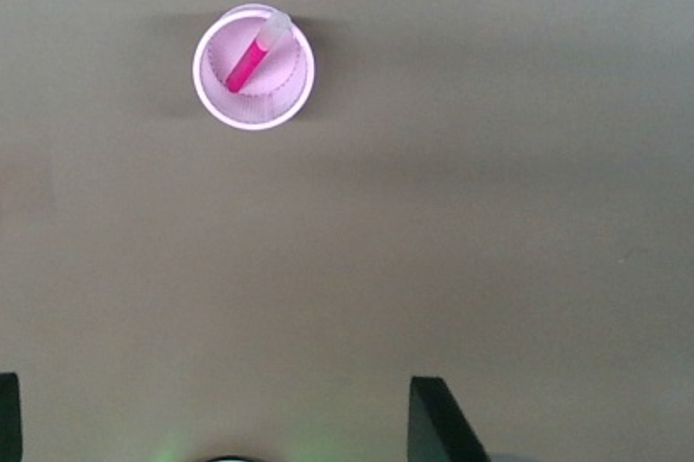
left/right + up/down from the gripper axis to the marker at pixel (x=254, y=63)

It's 1cm right and 11cm up in the gripper's frame.

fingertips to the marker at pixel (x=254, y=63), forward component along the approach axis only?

That'd be 38cm.

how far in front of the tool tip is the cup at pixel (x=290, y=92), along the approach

Close to 38cm.

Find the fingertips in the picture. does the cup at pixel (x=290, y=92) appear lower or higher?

In the picture, the cup at pixel (x=290, y=92) appears higher than the fingertips.

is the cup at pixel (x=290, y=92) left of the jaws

no

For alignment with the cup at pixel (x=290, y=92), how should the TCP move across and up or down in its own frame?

To line the gripper up with the cup at pixel (x=290, y=92) in its own frame, it should move 4cm right and 9cm up.

